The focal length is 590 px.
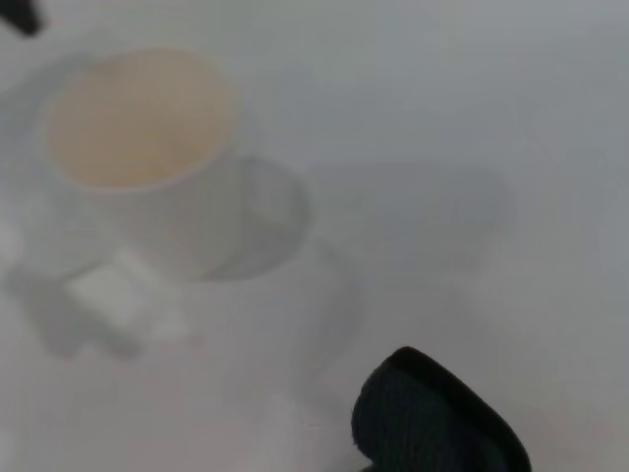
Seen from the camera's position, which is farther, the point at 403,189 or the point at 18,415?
the point at 403,189

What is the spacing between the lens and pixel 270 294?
0.278m

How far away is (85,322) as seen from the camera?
27.5 centimetres

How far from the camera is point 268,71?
358mm

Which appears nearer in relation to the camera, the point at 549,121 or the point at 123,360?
the point at 123,360

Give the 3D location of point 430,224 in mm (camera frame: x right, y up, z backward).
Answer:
(54, 6, -294)

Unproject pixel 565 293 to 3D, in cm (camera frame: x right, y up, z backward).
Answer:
(11.0, -2.5, -27.0)

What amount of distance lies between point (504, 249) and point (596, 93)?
0.118m

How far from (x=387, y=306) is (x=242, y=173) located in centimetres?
10.8

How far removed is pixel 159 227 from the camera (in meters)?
0.234

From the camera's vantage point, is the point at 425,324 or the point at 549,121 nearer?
the point at 425,324

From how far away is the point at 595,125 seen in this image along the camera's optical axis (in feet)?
1.055

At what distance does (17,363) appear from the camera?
0.266m

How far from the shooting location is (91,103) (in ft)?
0.789

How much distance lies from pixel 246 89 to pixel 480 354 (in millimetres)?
200

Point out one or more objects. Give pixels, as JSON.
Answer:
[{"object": "rag", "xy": [433, 422]}]

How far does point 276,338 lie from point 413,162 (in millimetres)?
120

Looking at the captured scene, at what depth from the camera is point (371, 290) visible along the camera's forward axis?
10.87 inches
